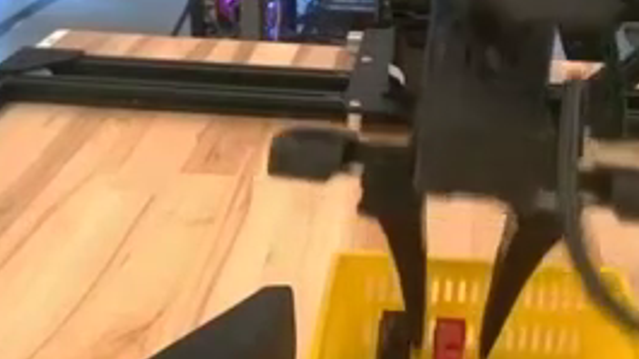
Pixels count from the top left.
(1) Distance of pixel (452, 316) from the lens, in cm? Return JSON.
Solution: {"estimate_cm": 40}
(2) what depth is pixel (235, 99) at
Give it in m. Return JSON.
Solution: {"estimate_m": 0.70}
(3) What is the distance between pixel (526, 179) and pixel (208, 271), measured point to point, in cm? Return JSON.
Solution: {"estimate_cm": 27}
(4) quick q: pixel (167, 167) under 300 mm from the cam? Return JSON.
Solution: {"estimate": false}
